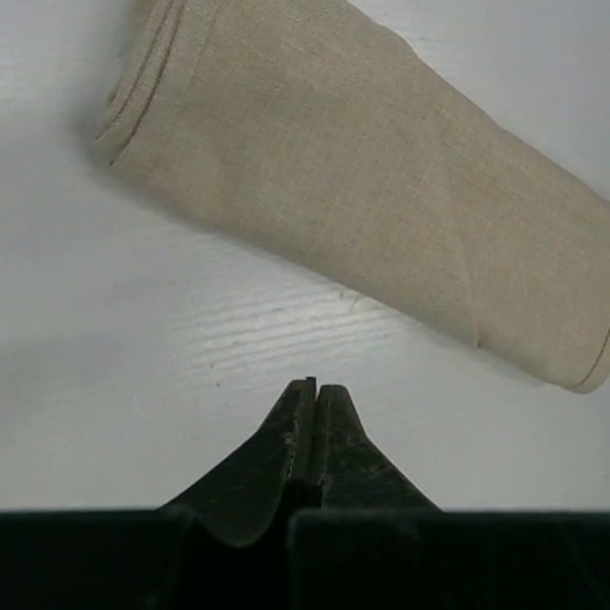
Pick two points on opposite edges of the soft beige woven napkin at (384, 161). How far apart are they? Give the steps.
Real size ≈ 8.1 cm
Opposite edges: (321, 271), (435, 75)
Apparent size = √((435 − 321)² + (271 − 75)²) = 227 px
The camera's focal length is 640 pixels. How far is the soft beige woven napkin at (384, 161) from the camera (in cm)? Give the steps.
Depth = focal length × real size ÷ apparent size = 640 × 8.1 ÷ 227 = 22.8 cm
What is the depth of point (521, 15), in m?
0.270
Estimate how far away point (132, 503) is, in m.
0.244
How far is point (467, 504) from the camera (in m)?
0.326
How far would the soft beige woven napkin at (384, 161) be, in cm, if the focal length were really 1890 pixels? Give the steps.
Depth = focal length × real size ÷ apparent size = 1890 × 8.1 ÷ 227 = 67.4 cm
